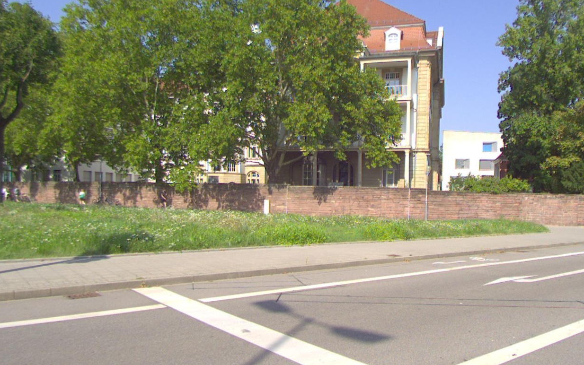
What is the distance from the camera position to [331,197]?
1377 inches

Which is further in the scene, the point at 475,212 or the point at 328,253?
the point at 475,212

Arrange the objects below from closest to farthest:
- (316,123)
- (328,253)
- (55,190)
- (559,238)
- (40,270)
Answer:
1. (40,270)
2. (328,253)
3. (559,238)
4. (316,123)
5. (55,190)

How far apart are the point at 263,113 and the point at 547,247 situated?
876 inches

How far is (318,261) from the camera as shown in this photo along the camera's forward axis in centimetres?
1128

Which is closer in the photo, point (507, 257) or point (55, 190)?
point (507, 257)

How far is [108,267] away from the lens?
9500 millimetres

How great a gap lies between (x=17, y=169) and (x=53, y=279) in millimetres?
64613

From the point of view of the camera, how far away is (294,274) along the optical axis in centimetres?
1006

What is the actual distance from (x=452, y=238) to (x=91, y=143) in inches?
1570

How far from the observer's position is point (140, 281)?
8.56 metres

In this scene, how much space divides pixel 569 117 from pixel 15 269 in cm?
3890

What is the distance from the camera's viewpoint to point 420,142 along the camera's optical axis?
149ft

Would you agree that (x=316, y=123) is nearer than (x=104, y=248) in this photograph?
No

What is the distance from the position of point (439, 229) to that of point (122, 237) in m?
13.1

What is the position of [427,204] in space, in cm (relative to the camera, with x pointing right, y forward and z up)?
(964, 3301, -153)

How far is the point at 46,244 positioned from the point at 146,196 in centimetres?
3110

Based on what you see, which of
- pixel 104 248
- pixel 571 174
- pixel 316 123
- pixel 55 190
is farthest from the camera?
pixel 55 190

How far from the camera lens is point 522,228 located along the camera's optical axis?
75.8ft

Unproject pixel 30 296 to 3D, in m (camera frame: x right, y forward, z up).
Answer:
(-4.13, 7.48, -1.74)

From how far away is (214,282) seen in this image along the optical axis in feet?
29.0

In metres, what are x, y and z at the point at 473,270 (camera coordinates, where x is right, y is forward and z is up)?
(4.24, 10.78, -1.98)

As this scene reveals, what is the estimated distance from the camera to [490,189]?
108ft
